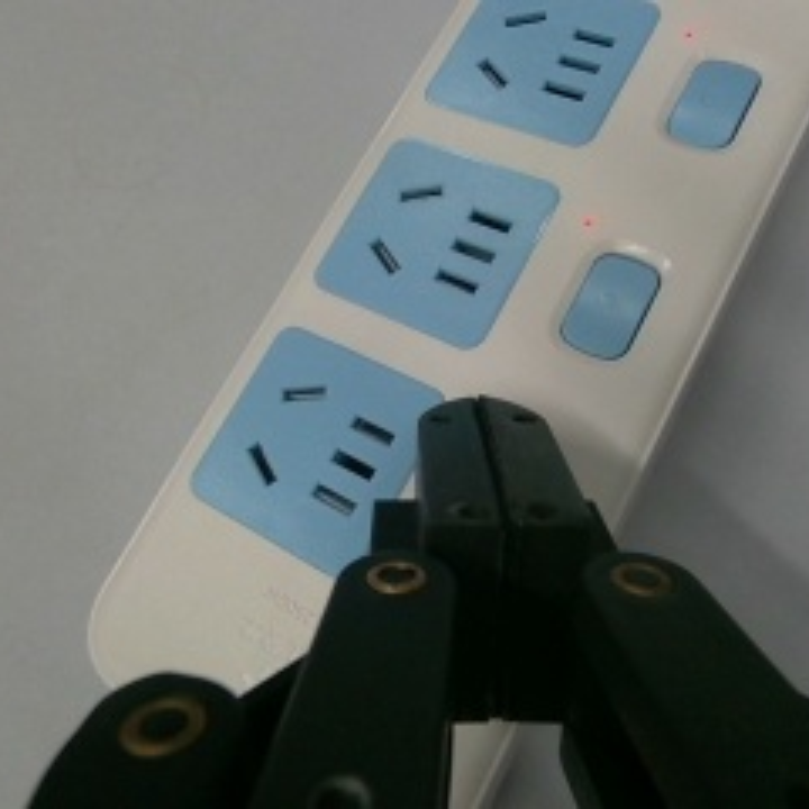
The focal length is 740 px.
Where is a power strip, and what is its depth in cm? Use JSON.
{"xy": [517, 267], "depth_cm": 12.2}
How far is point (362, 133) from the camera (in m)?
0.176
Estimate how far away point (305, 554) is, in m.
0.115
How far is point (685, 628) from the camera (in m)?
0.062
